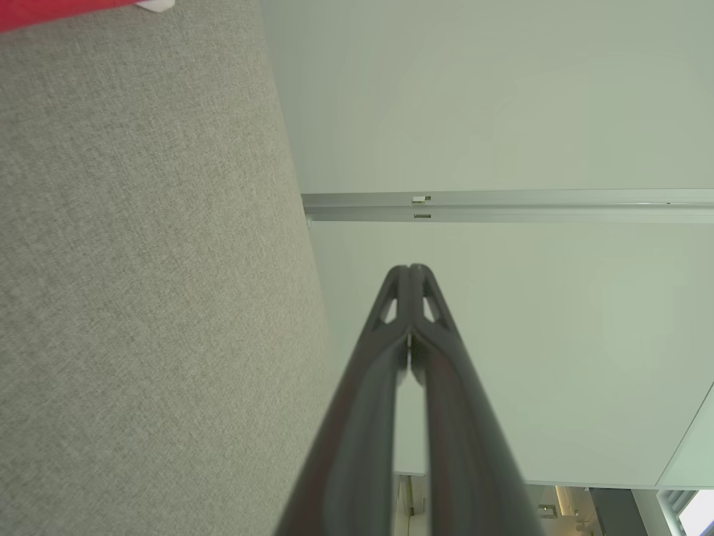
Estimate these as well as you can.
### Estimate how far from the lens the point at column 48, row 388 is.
Around 15.4 cm.

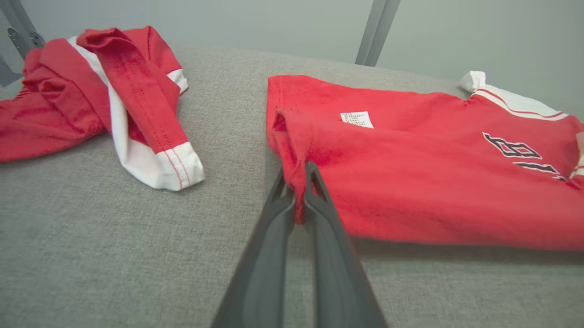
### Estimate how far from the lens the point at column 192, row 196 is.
Around 15.0 cm.

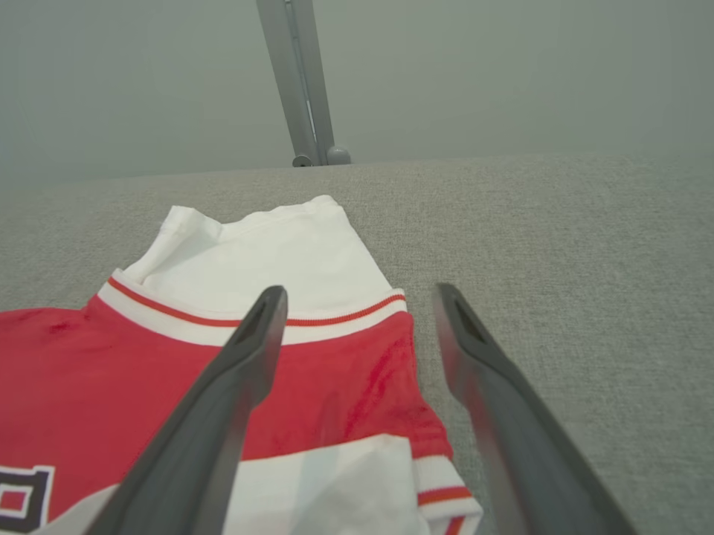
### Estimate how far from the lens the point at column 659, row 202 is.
Around 22.6 cm.

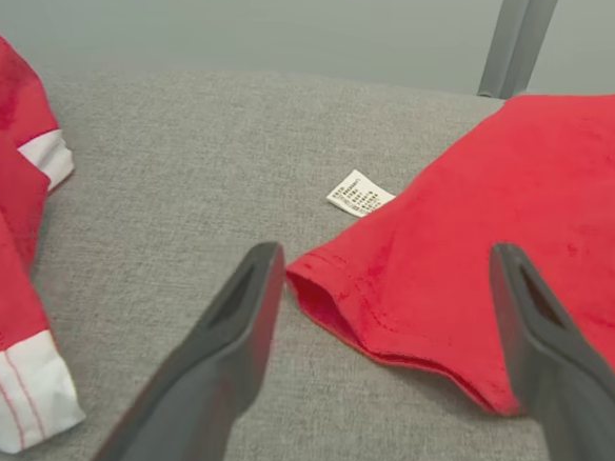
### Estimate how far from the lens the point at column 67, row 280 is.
Around 20.0 cm.

